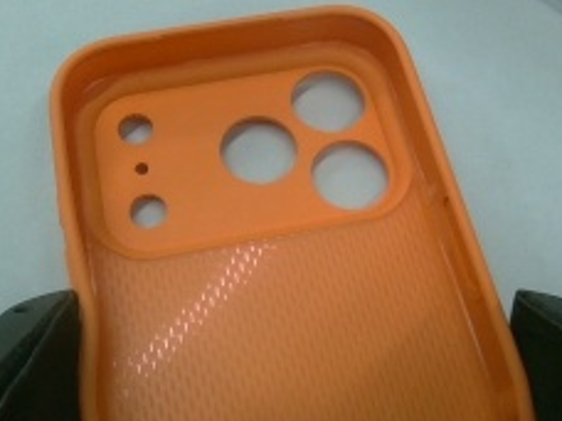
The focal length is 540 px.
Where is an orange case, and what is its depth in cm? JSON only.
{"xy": [309, 412], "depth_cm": 8.9}
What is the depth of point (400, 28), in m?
0.14
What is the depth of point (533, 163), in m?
0.12
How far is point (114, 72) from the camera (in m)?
0.11
